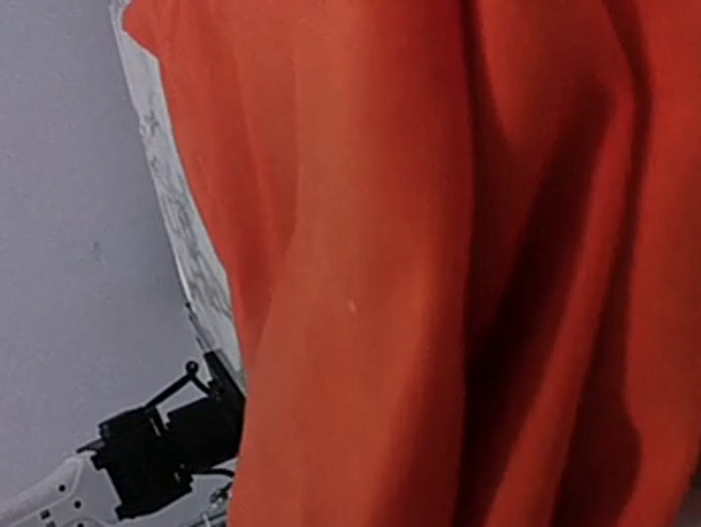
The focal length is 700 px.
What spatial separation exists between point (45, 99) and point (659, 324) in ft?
2.44

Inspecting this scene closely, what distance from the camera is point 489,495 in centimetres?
7.2

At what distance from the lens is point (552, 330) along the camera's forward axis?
0.07 meters

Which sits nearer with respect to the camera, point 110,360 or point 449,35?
point 449,35

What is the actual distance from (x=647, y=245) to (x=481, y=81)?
0.075 feet

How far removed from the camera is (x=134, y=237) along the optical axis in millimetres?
761

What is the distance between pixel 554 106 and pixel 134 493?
0.56 m

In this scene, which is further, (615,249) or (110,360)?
(110,360)

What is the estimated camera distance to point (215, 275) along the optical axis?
47.6cm

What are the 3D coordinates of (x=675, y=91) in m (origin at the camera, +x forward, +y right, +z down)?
(0.060, 0.030, -0.017)

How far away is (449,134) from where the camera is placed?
0.213ft

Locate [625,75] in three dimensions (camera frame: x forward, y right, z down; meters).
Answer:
(0.061, 0.026, -0.018)

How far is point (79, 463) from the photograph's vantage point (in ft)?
1.73

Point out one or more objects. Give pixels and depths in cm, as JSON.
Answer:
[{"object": "shirt", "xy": [469, 227], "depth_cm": 6.7}]

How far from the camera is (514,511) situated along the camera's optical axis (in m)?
0.07

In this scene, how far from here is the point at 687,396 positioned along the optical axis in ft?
0.22
